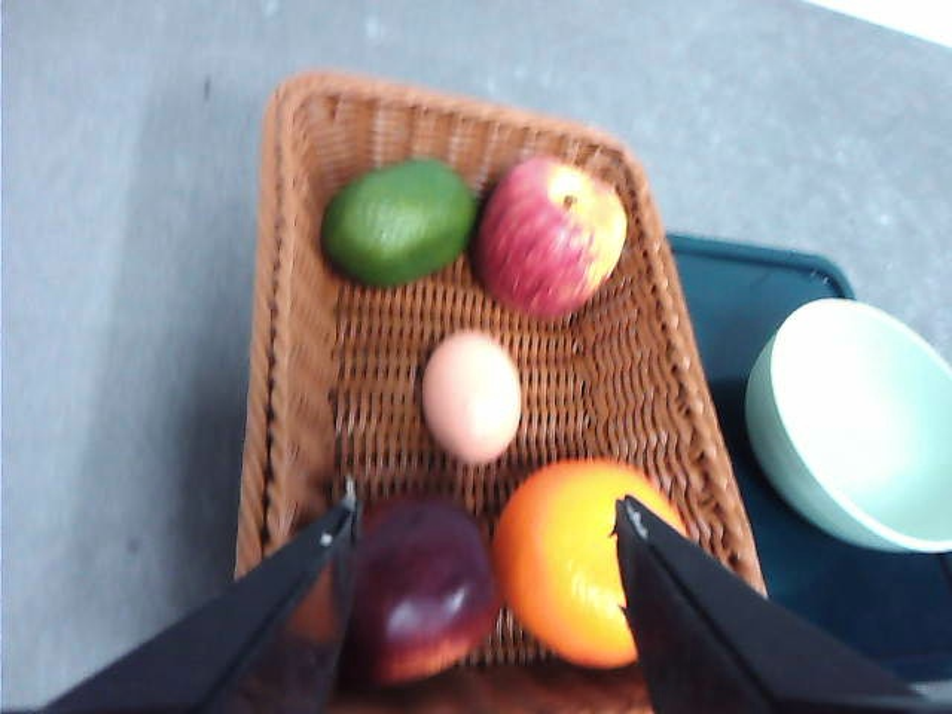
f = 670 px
Estimate the camera-relative 3D coordinates of the apple. Units: centimeters. Axes: x right, y down, z forward.
Answer:
(2.4, -5.5, 30.7)
Assuming the axes x right, y down, z forward, what is the location of the egg in centimeters relative to the camera?
Answer:
(-1.0, 1.8, 28.6)
